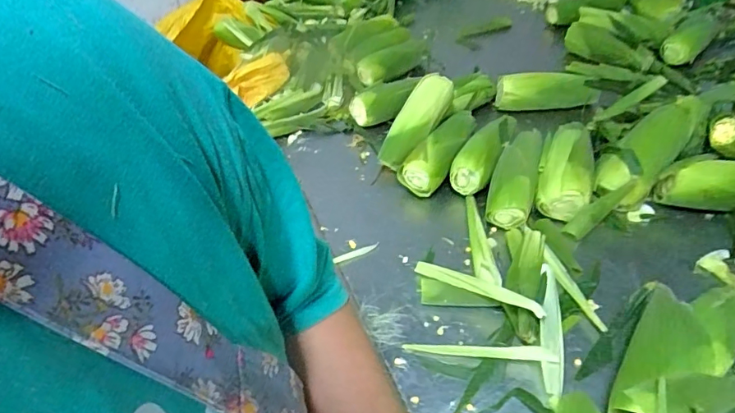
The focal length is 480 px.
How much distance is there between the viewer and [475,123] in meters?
0.919

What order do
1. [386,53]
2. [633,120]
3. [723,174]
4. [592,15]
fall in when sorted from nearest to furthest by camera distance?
[723,174], [633,120], [592,15], [386,53]

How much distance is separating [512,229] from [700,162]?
0.946ft

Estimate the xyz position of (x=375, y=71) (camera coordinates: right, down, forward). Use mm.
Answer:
(26, -378, 1362)

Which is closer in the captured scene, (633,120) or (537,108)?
(633,120)

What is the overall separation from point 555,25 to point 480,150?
2.104 ft

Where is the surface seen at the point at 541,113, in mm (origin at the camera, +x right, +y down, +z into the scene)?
(351, -186, 979)

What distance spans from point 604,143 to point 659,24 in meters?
0.477

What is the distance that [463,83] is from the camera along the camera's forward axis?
0.961 meters

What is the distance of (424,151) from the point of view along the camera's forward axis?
2.877 ft

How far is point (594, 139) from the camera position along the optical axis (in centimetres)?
81.5

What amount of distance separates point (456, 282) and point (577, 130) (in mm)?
359

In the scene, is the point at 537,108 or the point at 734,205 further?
the point at 537,108

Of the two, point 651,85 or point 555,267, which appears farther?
point 651,85

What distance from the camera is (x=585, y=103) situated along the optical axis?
3.104ft

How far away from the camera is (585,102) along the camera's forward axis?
3.104 ft

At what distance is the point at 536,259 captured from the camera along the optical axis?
0.672 meters

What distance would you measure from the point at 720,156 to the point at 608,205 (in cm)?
17.8

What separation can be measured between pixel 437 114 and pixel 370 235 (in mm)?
246

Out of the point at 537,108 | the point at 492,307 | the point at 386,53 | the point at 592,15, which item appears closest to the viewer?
the point at 492,307

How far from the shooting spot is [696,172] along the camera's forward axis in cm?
72.7

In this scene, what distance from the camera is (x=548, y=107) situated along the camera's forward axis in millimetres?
974

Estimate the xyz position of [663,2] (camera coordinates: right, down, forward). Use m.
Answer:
(0.750, -0.515, 1.249)
